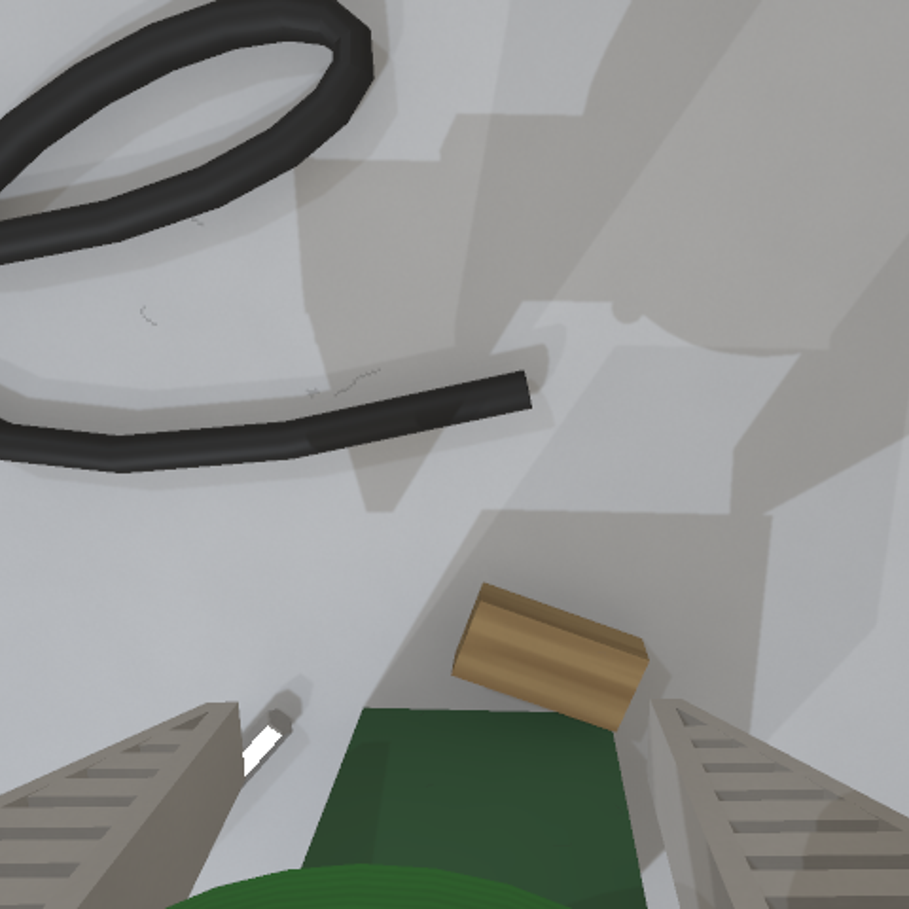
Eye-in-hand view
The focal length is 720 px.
the block at [550, 658] axial distance ahead of gripper: 0.026 metres
gripper-frame vertical shift to the spot at [245, 353]: 0.054 metres up
L/R of the block at [550, 658] w.r.t. gripper: right
tool tip to the spot at [245, 353] along axis: 0.036 metres
